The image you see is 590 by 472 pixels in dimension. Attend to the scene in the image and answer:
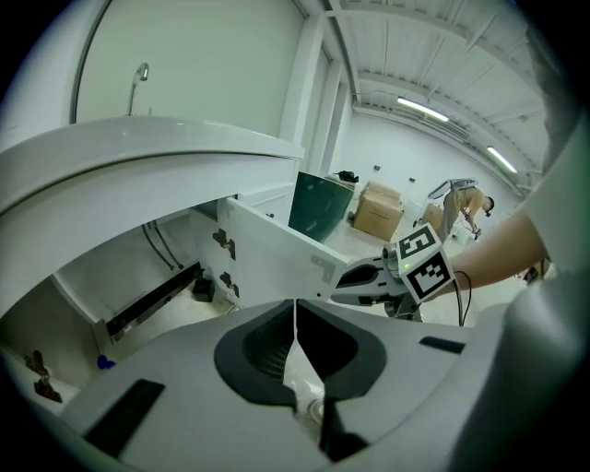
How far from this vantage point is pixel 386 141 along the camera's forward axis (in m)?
3.23

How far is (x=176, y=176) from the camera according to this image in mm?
168

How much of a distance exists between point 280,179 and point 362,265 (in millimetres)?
382

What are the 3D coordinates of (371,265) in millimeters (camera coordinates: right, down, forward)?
(141, 56, 232)

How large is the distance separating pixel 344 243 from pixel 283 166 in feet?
4.14

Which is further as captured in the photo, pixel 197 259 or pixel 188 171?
pixel 197 259

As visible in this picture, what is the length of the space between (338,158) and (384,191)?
6.862ft

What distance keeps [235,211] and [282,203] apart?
0.891ft

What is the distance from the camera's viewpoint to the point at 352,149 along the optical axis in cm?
370.5

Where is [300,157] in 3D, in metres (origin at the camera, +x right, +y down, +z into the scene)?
(0.027, -0.321, 0.534)

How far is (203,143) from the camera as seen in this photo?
0.565 ft

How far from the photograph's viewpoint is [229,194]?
29.0cm

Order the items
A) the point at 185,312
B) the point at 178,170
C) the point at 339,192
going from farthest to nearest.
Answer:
the point at 339,192 > the point at 185,312 > the point at 178,170

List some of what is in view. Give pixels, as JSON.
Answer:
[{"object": "person", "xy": [465, 202]}]

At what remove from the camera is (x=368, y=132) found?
3309 millimetres

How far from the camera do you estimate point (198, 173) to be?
202 millimetres

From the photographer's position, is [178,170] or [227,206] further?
[227,206]

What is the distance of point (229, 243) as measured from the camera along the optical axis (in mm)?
352
